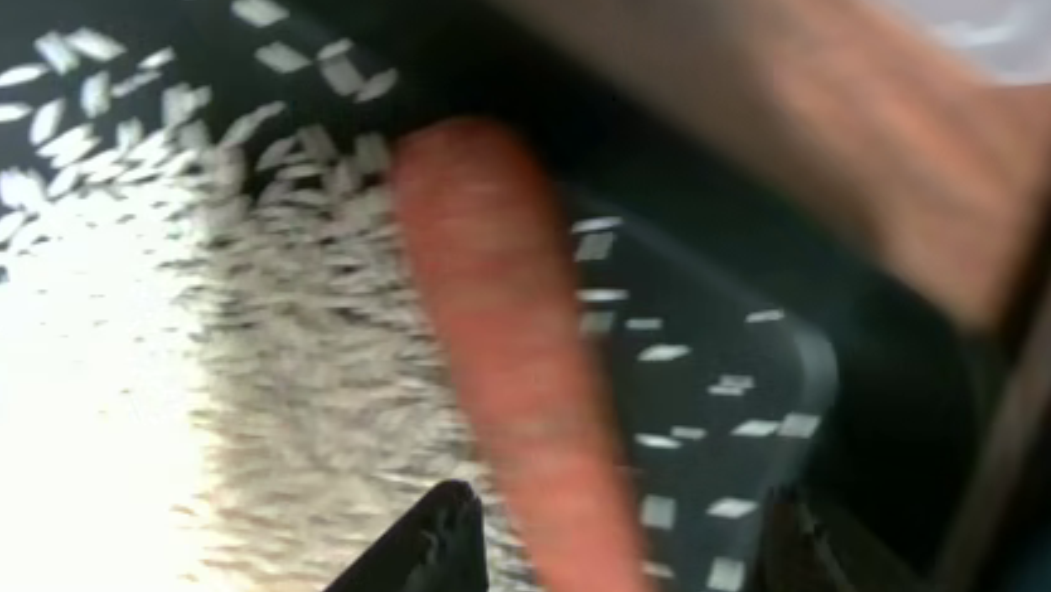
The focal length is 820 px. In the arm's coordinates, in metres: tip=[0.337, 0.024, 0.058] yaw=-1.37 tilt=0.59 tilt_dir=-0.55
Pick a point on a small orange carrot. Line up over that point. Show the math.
Small orange carrot: at (525, 381)
Where the gripper would land: (505, 429)
Offset right in the image: about 0.003 m
Offset up in the image: about 0.009 m
Image right, in the arm's axes = (cos(yaw), sin(yaw)) = (cos(-1.37), sin(-1.37)) = (0.199, -0.980)
Image up, in the arm's axes = (-sin(yaw), cos(yaw)) = (0.980, 0.199)
Move = offset right * image right + offset up * image up = 0.003 * (0.199, -0.980) + 0.009 * (0.980, 0.199) = (0.009, -0.001) m
Target = tip + move = (0.337, 0.024) + (0.009, -0.001) = (0.346, 0.023) m
Length of the move = sqrt(0.009^2 + (-0.001)^2) = 0.009 m
Lined up before moving (within 0.02 m)? 0.009 < 0.02, so yes
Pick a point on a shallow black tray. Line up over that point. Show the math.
Shallow black tray: at (777, 353)
Where the gripper would land: (505, 429)
Offset right in the image: about 0.069 m
Offset up in the image: about 0.004 m
Image right, in the arm's axes = (cos(yaw), sin(yaw)) = (cos(-1.37), sin(-1.37)) = (0.199, -0.980)
Image up, in the arm's axes = (-sin(yaw), cos(yaw)) = (0.980, 0.199)
Move = offset right * image right + offset up * image up = 0.069 * (0.199, -0.980) + 0.004 * (0.980, 0.199) = (0.018, -0.067) m
Target = tip + move = (0.337, 0.024) + (0.018, -0.067) = (0.355, -0.043) m
Length of the move = sqrt(0.018^2 + (-0.067)^2) = 0.069 m
Lined up before moving (within 0.02 m)? 0.069 >= 0.02, so no
